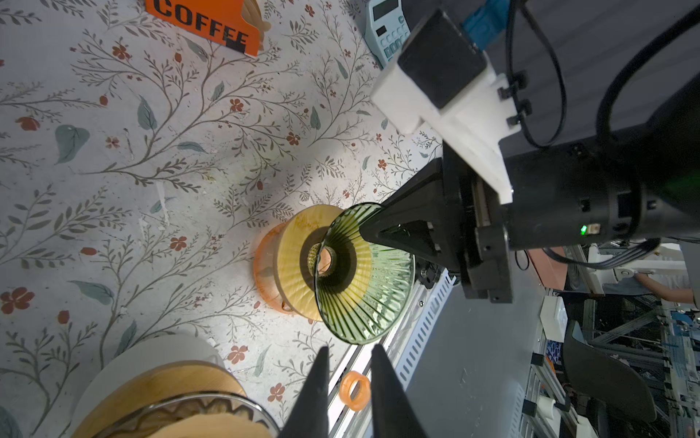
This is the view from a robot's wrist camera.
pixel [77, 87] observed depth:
8.6 inches.
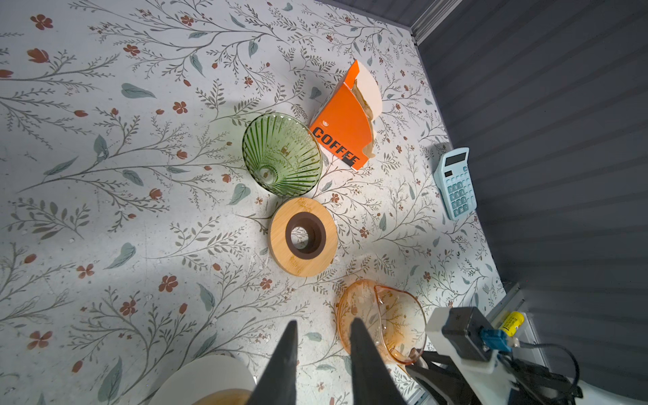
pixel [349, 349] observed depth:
12.7 inches.
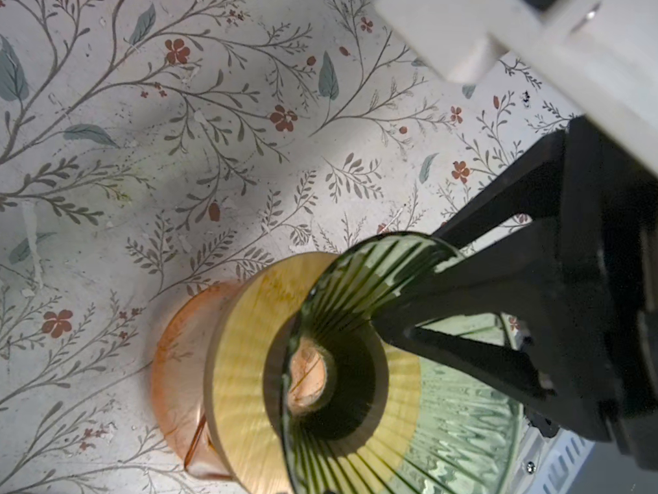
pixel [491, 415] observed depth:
6.8 inches.
